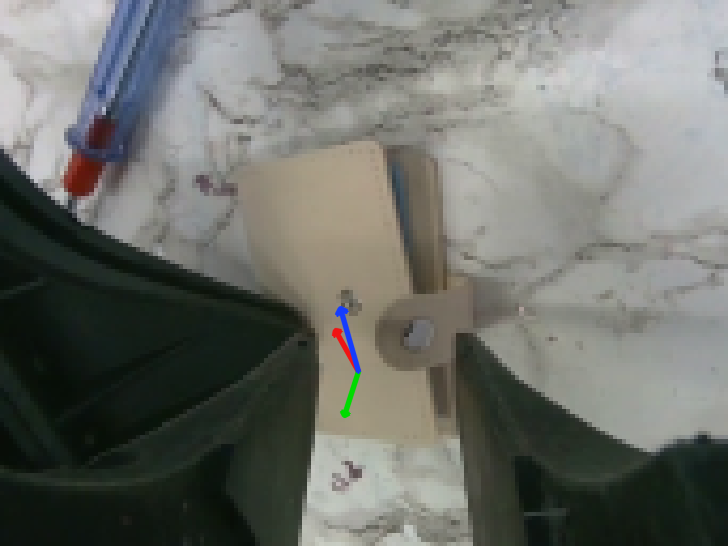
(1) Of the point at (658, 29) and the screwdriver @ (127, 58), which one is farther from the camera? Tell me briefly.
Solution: Looks like the screwdriver @ (127, 58).
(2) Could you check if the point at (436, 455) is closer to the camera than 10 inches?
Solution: Yep
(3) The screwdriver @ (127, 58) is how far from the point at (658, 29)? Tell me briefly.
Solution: Around 7.5 inches.
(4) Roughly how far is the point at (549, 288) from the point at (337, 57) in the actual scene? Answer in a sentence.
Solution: It comes to 4.2 inches.
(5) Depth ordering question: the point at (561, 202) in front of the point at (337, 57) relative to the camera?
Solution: Yep
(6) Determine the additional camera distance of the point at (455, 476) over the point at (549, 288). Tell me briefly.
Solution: Roughly 1.4 inches.
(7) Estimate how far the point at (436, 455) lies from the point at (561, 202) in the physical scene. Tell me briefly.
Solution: Estimated: 4.2 inches.
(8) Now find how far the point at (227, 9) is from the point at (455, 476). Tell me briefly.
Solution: Just about 7.7 inches.
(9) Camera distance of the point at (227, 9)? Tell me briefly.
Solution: Somewhere near 8.8 inches.
